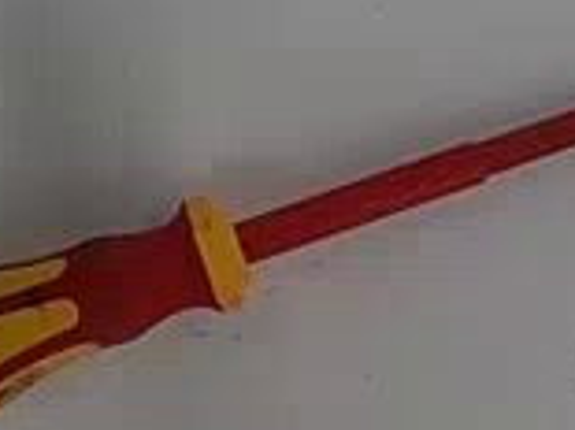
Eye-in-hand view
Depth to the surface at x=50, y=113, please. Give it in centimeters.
18.0 centimeters
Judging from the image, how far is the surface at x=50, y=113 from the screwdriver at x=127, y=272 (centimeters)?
4.4 centimeters
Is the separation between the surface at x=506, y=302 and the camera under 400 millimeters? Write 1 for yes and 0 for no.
1
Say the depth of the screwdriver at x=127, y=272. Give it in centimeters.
16.5 centimeters
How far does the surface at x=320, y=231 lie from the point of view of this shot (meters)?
0.175 meters
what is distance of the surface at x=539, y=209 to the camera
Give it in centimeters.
19.0 centimeters
